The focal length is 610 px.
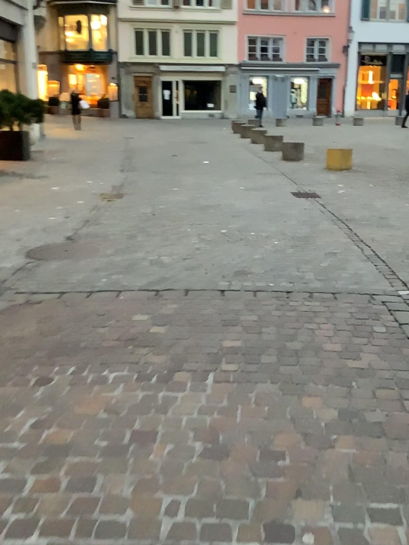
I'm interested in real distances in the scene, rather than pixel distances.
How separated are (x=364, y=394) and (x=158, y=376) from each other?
99 cm

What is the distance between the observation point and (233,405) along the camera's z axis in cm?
277

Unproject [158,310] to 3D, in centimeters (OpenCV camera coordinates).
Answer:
(-30, 25, 406)

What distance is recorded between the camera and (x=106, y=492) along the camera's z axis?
2174 millimetres

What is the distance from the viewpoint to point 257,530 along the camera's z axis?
197cm

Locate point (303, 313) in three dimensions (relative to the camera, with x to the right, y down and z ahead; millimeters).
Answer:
(641, 263, 3974)

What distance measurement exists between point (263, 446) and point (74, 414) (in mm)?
848

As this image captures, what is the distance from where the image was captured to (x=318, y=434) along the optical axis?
8.32ft

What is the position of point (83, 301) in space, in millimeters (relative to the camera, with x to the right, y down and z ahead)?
(-834, 200, 4287)

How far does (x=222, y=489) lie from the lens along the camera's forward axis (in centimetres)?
218

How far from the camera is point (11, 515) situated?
2078 mm

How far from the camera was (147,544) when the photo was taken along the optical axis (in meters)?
1.91

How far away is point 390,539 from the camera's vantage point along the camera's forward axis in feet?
6.36

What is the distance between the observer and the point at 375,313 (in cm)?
398
